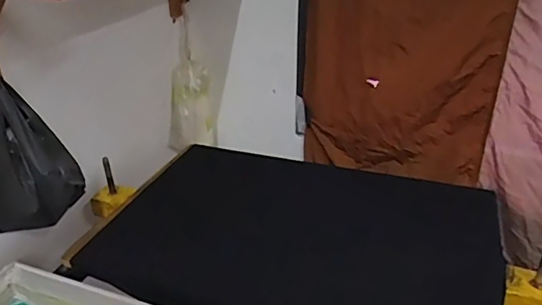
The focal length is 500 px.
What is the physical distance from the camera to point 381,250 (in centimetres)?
90.2

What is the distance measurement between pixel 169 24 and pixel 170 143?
0.960 ft

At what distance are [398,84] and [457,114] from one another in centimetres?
14.6

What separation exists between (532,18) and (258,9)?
1.800ft

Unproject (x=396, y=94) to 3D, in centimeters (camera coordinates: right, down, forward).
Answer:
(26.5, -12.1, 107.1)

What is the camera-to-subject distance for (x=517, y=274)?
0.73 m

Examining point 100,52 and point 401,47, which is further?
point 100,52

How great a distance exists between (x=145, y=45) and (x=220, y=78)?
0.20 m

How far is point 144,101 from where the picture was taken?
1221 mm

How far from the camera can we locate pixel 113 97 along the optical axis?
1.18 meters

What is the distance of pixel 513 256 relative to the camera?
3.652ft

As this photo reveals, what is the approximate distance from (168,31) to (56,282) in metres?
0.69

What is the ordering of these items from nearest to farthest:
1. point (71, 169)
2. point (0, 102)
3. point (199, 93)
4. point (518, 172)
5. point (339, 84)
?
1. point (0, 102)
2. point (71, 169)
3. point (518, 172)
4. point (339, 84)
5. point (199, 93)

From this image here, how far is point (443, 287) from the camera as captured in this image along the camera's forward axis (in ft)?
2.82

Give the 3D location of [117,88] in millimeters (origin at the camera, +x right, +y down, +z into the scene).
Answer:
(-362, -150, 1179)

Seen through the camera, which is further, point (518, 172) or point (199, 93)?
point (199, 93)

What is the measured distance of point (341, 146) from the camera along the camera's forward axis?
47.92 inches

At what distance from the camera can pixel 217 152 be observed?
1.00 meters

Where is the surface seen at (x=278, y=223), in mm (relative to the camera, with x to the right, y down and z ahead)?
(14, 133, 944)

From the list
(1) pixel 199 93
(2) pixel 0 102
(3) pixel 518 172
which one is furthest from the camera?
(1) pixel 199 93

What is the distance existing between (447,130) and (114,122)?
2.494 ft

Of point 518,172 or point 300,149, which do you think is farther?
point 300,149

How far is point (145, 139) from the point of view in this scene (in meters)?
1.23
